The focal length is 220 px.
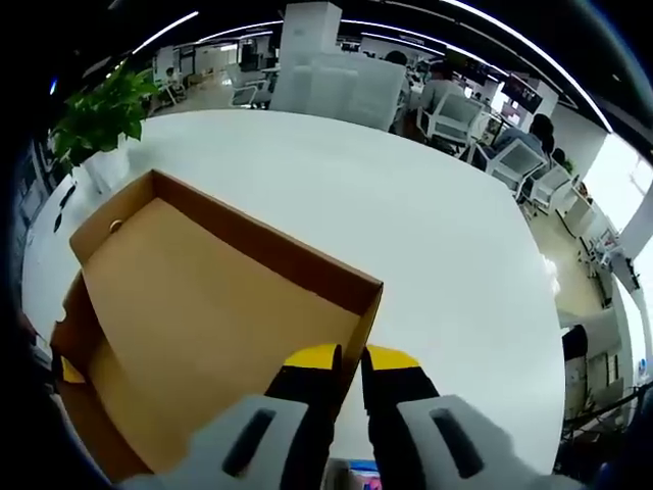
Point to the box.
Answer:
[194, 296]

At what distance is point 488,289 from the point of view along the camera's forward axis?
0.951 feet

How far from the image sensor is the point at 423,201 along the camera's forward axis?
15.68 inches

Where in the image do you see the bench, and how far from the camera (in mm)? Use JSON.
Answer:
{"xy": [429, 225], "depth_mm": 356}

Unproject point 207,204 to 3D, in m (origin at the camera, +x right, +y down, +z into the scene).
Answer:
(-0.125, -0.041, 0.169)

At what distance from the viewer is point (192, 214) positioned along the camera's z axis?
0.187m

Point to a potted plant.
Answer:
[97,112]

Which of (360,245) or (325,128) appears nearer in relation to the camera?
(360,245)

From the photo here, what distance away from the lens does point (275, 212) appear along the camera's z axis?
12.57 inches

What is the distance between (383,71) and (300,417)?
32.64 inches

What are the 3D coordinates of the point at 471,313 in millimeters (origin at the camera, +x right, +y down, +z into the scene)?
(185, 93, 259)

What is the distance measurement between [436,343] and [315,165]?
1.253ft

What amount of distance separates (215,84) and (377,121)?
468.0 cm

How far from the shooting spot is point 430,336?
234 millimetres

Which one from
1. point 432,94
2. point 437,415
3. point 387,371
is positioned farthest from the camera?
point 432,94

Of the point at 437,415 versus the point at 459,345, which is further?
the point at 459,345

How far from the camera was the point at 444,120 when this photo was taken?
159.7 cm

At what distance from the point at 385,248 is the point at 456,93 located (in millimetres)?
1970

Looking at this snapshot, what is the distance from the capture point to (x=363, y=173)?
42.4 cm

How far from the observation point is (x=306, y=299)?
6.58 inches
